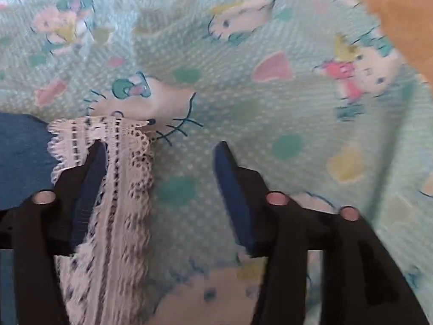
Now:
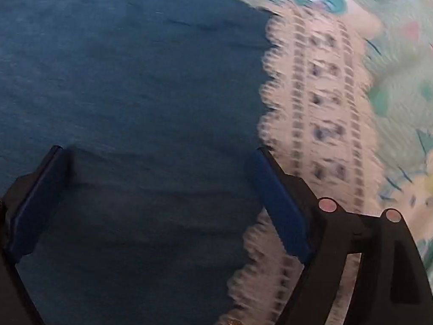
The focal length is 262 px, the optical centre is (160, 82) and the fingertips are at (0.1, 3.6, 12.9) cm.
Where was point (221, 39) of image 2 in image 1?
[25, 162]
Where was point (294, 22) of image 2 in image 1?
[71, 137]
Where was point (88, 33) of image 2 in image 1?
out of view
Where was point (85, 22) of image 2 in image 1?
out of view
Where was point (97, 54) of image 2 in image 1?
out of view
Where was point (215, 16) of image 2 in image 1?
[22, 141]
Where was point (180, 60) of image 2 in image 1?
out of view
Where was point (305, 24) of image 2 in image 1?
[80, 136]
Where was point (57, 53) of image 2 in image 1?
out of view
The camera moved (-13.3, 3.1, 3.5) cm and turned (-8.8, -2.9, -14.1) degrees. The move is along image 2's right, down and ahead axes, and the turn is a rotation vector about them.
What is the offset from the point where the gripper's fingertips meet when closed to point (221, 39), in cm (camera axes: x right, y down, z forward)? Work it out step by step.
Match in image 1: (25, 162)
Lens distortion: too large to triangulate
Estimated depth ≈ 14.1 cm
Right of the camera = (x - centre x) * depth / focal length = (221 - 160) * 14.1 / 262 = 3.3 cm
Down from the camera = (y - centre y) * depth / focal length = (39 - 82) * 14.1 / 262 = -2.3 cm
Offset = (right, down, depth) - fingertips = (3.3, -2.3, 14.1) - (0.1, 3.6, 12.9) = (3.2, -5.9, 1.2) cm
Between the fingers? no
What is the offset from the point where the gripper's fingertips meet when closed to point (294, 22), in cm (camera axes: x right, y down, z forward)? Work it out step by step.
Match in image 1: (71, 137)
Lens distortion: too large to triangulate
Estimated depth ≈ 13.9 cm
Right of the camera ≈ 8.0 cm
Down from the camera ≈ -3.6 cm
Offset = (right, down, depth) - fingertips = (8.0, -3.6, 13.9) - (0.1, 3.6, 12.9) = (7.9, -7.2, 1.0) cm
Between the fingers? no
